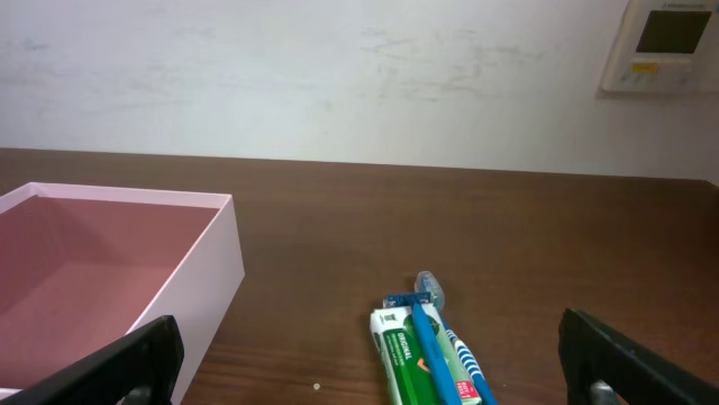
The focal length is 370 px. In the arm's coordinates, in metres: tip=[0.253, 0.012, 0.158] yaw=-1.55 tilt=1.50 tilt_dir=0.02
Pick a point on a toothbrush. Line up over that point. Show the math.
Toothbrush: at (427, 349)
Going straight down, the gripper lands: below the image
Error right in the image ≈ 0.052 m
Error up in the image ≈ 0.106 m
Image right, in the arm's axes = (cos(yaw), sin(yaw)) = (cos(-1.55), sin(-1.55)) = (0.021, -1.000)
Image up, in the arm's axes = (-sin(yaw), cos(yaw)) = (1.000, 0.021)
Move = error right × image right + error up × image up = 0.052 × (0.021, -1.000) + 0.106 × (1.000, 0.021) = (0.107, -0.050) m
Goal = tip + move = (0.253, 0.012) + (0.107, -0.050) = (0.360, -0.038) m
Distance to move = √(0.107² + (-0.050)²) = 0.118 m
Already lined up (within 0.02 m)? 0.118 ≥ 0.02, so no
